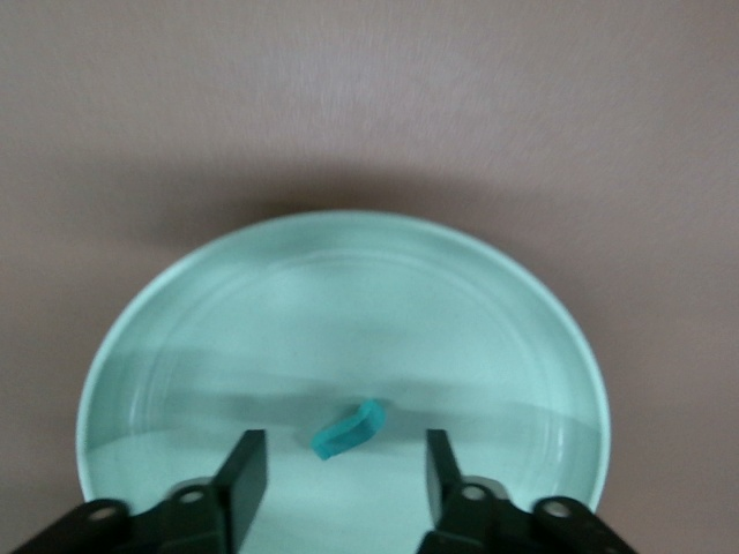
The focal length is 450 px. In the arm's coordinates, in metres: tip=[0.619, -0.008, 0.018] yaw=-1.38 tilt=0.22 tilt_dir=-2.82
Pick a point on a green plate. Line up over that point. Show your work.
Green plate: at (173, 334)
Spot straight below the gripper: (345, 428)
Offset right in the picture: about -0.062 m
Offset up in the picture: about 0.044 m
Picture right, in the arm's axes = (cos(yaw), sin(yaw)) = (cos(-1.38), sin(-1.38)) = (0.190, -0.982)
Picture up, in the arm's axes = (-sin(yaw), cos(yaw)) = (0.982, 0.190)
Move = offset right * picture right + offset up * picture up = -0.062 * (0.190, -0.982) + 0.044 * (0.982, 0.190) = (0.031, 0.069) m
New position = tip + move = (0.619, -0.008) + (0.031, 0.069) = (0.650, 0.061) m
Distance to move = sqrt(0.031^2 + 0.069^2) = 0.076 m
Lined up to begin with (within 0.02 m)? 0.076 >= 0.02, so no
